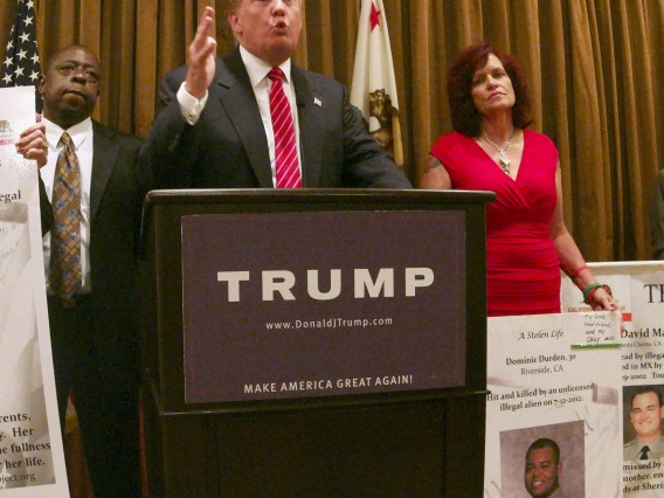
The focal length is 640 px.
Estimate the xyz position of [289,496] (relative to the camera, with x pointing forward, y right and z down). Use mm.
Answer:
(863, -59, 341)

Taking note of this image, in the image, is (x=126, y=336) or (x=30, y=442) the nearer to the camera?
(x=30, y=442)

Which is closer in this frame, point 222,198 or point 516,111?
point 222,198

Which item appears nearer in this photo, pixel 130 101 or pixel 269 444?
pixel 269 444

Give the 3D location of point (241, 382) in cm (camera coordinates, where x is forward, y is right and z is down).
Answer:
(84, -12, 18)

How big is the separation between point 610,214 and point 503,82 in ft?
4.61

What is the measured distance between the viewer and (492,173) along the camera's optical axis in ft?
6.93

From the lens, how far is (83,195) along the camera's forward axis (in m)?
1.69

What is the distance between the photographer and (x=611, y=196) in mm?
3407

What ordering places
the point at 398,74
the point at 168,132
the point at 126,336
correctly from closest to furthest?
the point at 168,132 → the point at 126,336 → the point at 398,74

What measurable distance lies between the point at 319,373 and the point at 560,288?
1.62m

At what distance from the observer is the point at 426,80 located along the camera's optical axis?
305cm

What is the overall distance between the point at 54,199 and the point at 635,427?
195cm

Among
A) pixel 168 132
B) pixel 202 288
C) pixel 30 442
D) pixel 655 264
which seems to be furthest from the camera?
pixel 655 264

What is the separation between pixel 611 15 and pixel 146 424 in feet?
10.9

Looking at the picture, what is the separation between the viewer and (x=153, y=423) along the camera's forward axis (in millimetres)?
1042

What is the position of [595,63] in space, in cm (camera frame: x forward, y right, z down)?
(350, 130, -92)

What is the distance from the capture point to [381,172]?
1.48 metres

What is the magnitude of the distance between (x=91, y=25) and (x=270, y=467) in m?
2.36

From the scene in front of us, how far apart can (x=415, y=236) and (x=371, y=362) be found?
7.4 inches

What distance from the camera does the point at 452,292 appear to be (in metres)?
0.95

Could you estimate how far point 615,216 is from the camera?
3421 millimetres

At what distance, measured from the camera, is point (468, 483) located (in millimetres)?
946
